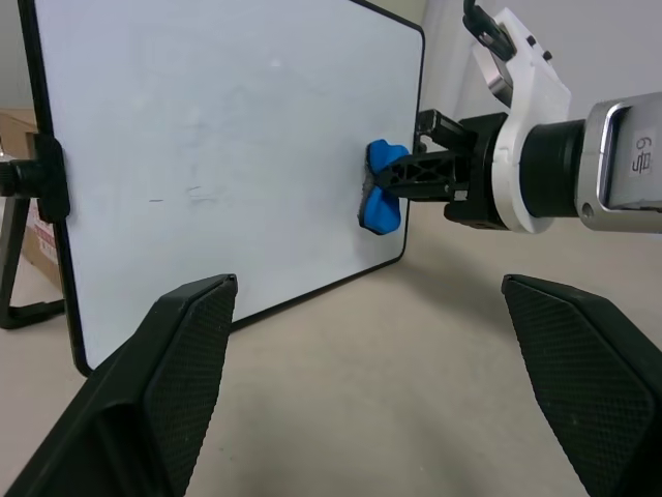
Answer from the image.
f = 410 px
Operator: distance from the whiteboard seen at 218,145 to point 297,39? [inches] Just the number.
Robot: 2.8
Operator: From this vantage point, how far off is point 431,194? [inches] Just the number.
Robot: 9.8
